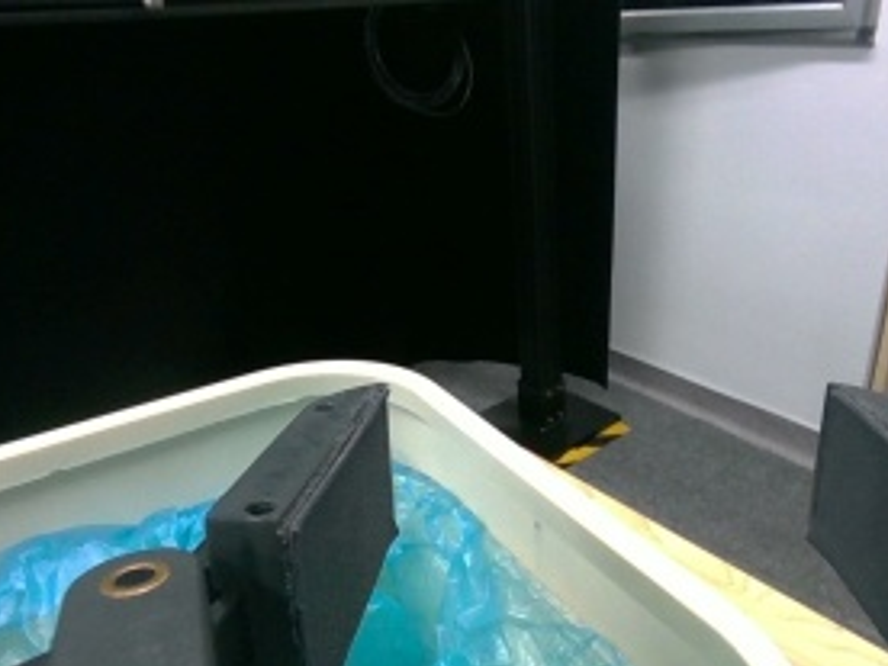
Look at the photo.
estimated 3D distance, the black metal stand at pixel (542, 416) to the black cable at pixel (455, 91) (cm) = 79
